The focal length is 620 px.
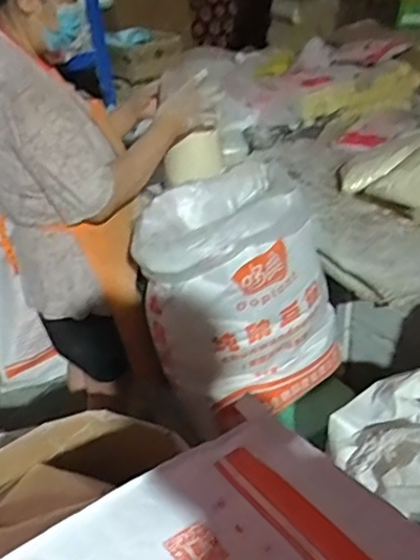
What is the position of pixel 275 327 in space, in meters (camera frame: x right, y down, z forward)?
(0.143, 0.104, 1.341)

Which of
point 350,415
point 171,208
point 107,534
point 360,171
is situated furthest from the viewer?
point 360,171

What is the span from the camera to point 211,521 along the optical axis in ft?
2.122

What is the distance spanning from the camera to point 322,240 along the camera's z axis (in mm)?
1511

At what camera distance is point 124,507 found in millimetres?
643

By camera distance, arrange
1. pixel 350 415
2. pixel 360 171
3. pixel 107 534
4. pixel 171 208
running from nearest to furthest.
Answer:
pixel 107 534 → pixel 350 415 → pixel 171 208 → pixel 360 171

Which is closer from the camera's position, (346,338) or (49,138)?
(49,138)

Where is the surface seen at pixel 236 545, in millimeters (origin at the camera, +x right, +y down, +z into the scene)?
(28, 281, 623)

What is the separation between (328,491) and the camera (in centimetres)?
66.4

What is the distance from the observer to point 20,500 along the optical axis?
1.035 m

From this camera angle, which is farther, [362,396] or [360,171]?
[360,171]

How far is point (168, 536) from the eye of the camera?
24.48 inches

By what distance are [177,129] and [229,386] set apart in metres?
0.580

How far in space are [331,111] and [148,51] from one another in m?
0.772

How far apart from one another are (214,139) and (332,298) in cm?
47.2

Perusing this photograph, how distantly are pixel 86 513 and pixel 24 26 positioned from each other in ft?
3.368

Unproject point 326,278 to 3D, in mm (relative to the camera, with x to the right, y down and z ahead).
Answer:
(269, 0, 1444)

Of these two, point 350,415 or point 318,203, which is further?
point 318,203

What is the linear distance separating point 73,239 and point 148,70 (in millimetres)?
1416

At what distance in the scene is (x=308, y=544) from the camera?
2.012 feet

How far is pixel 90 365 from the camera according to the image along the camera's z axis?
1479mm

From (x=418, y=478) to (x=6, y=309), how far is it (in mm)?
1763

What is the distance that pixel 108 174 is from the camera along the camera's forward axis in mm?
1286
